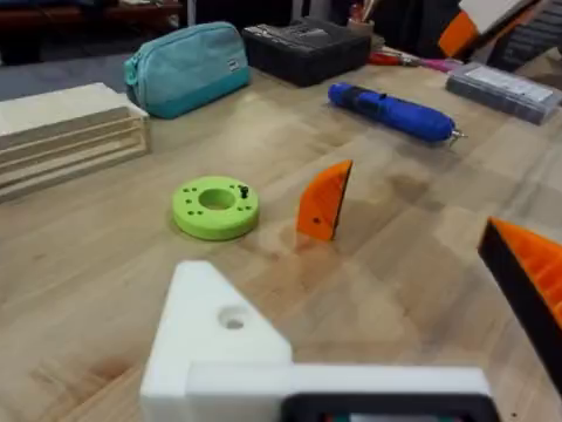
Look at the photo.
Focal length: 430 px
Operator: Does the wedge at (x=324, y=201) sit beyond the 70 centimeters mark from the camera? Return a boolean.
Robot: false
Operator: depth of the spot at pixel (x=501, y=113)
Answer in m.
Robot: 0.779
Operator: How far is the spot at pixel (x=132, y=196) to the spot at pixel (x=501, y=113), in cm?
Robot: 66.9
